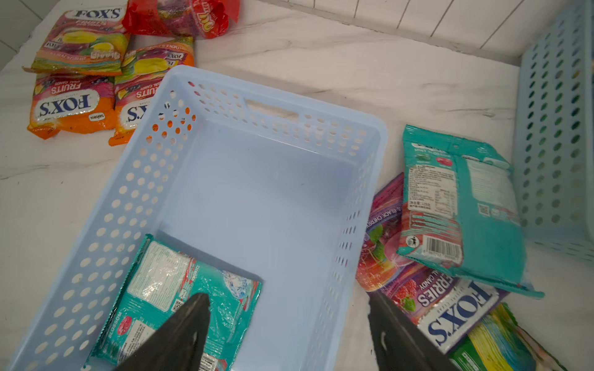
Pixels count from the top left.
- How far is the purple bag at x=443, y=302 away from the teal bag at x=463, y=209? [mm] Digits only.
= 94
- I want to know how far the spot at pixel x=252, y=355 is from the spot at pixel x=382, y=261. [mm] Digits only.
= 177
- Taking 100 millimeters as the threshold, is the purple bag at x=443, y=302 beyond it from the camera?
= Yep.
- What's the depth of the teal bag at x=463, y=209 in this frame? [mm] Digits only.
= 225
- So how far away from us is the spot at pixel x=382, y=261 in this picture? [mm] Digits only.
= 231
